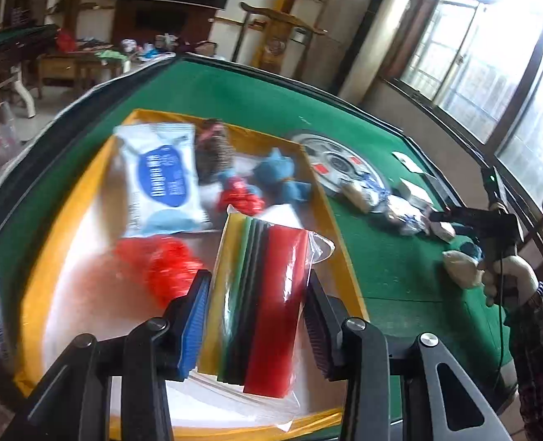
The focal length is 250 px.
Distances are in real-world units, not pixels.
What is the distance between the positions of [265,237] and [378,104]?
2329mm

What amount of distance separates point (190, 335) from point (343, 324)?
5.1cm

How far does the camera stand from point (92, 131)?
26.2 centimetres

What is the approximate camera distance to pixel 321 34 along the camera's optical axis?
104.1 cm

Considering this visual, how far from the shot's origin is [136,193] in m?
0.189

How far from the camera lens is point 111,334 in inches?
5.18

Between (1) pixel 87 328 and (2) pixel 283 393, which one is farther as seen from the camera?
(1) pixel 87 328

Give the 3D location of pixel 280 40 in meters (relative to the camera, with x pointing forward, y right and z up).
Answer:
(1.042, 0.062, 0.897)

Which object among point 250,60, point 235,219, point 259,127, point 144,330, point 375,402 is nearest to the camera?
point 375,402

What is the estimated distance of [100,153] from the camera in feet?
0.616

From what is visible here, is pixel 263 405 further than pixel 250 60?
No

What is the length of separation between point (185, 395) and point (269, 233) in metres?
0.117

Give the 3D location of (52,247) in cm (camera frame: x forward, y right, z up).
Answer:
(12.1, -14.3, -2.0)

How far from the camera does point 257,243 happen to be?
0.113m

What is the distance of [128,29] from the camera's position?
169.7cm

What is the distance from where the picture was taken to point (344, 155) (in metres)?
0.470

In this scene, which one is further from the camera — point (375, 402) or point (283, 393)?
point (283, 393)

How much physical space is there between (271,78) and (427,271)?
665 millimetres

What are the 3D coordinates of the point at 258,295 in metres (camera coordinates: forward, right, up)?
(0.104, -0.005, -0.032)

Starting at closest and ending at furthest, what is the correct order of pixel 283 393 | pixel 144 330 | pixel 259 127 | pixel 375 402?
pixel 375 402, pixel 144 330, pixel 283 393, pixel 259 127

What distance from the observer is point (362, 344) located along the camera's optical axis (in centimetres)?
6.7

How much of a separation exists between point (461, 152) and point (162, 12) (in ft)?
8.834

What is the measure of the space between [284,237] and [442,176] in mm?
783
